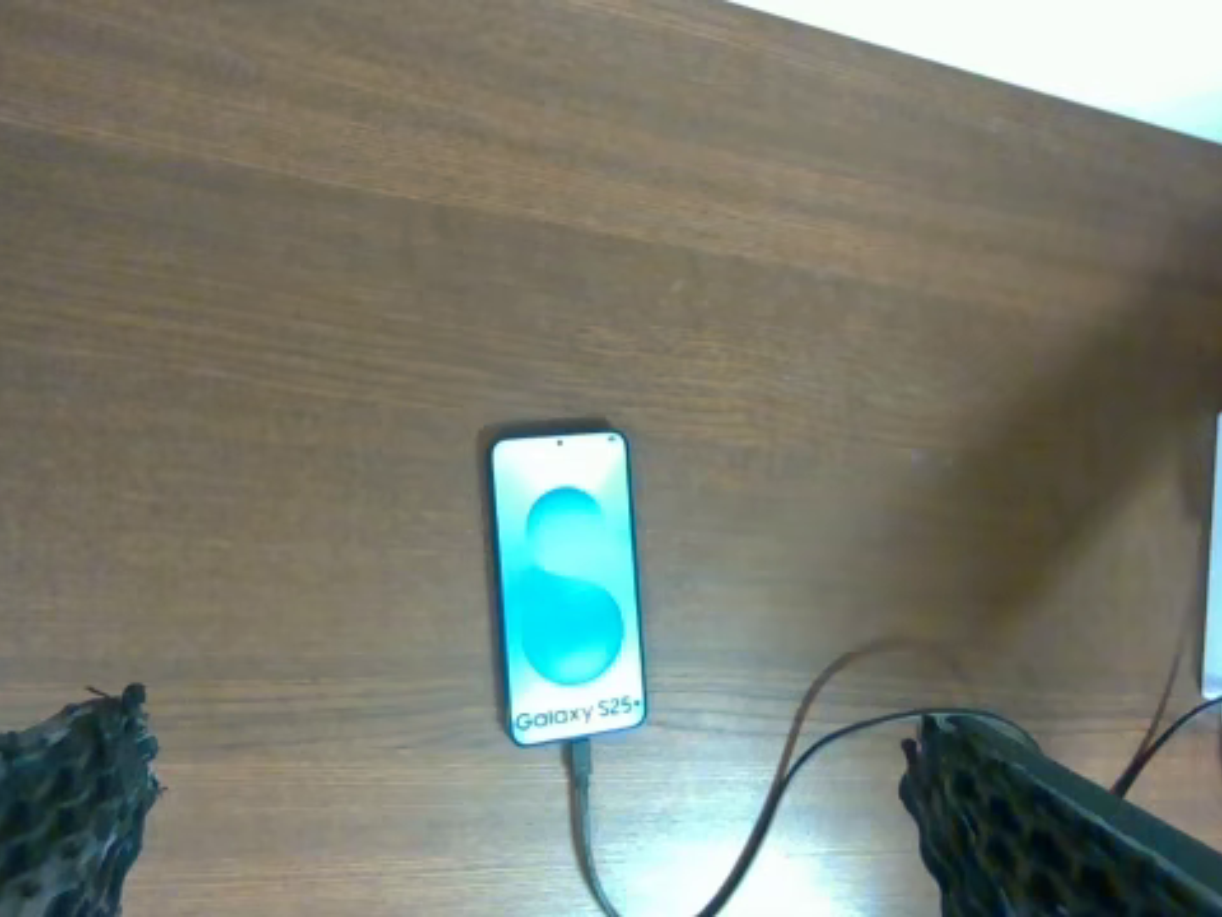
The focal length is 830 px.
Query: How wide does the phone measure, in cm? A rough figure will do.
Result: ~8 centimeters
Query: How far into the scene is the phone, counting from the camera, in cm? A rough figure will do.
Result: ~43 centimeters
Query: Give an estimate of the overall length of the phone. (in cm) A rough figure will do.
Result: ~16 centimeters
